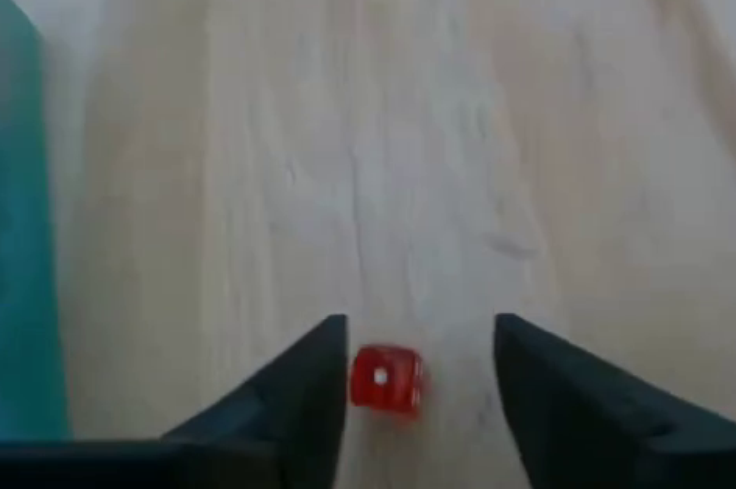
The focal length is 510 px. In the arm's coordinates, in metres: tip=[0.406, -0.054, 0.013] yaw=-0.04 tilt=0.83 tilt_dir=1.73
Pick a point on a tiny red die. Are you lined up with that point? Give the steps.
Tiny red die: at (385, 382)
Going straight down, the gripper lands at: (426, 344)
Error right in the image: about -0.009 m
Error up in the image: about -0.009 m
Image right, in the arm's axes = (cos(yaw), sin(yaw)) = (cos(-0.04), sin(-0.04)) = (0.999, -0.040)
Image up, in the arm's axes = (-sin(yaw), cos(yaw)) = (0.040, 0.999)
Move = error right * image right + error up * image up = -0.009 * (0.999, -0.040) + (-0.009) * (0.040, 0.999) = (-0.009, -0.009) m
New position = tip + move = (0.406, -0.054) + (-0.009, -0.009) = (0.397, -0.063) m
Length of the move = sqrt((-0.009)^2 + (-0.009)^2) = 0.013 m
Lined up (within 0.02 m)? 0.013 < 0.02, so yes
